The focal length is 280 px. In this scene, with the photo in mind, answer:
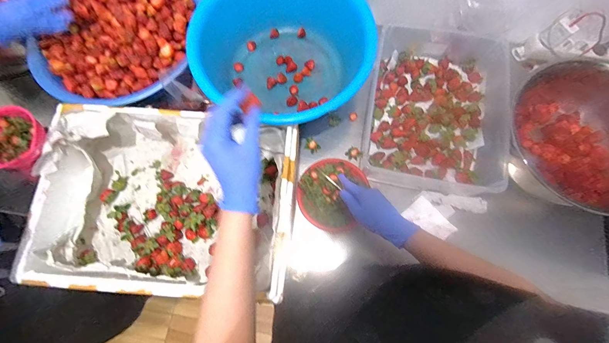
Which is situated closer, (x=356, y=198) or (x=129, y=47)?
(x=356, y=198)

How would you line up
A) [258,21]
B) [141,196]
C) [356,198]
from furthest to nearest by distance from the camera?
[258,21] → [141,196] → [356,198]

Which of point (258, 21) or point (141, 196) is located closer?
point (141, 196)

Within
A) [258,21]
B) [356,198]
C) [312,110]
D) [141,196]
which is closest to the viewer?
[356,198]

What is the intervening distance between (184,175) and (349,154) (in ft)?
1.296

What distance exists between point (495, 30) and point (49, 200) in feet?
3.237

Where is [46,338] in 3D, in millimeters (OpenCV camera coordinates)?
(-1084, 700, 1169)

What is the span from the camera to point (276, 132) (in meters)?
0.570

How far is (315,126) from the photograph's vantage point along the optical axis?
68.8 centimetres

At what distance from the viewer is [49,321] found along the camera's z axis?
123.0cm

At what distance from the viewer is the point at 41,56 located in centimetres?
63.0

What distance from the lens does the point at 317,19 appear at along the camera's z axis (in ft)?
2.334

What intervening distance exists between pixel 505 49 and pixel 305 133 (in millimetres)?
477

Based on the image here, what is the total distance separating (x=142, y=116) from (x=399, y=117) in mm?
573

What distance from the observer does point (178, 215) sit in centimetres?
62.0

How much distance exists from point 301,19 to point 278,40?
0.081m

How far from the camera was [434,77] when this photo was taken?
26.34 inches

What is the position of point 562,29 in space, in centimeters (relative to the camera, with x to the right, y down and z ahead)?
(58.9, -32.3, 63.5)

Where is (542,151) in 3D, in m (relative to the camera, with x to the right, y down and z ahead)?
(0.555, -0.047, 0.650)

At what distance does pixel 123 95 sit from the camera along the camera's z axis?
1.980ft

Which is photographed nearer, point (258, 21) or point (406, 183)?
point (406, 183)

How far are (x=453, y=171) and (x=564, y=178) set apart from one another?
260mm

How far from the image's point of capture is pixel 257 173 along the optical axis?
1.200ft
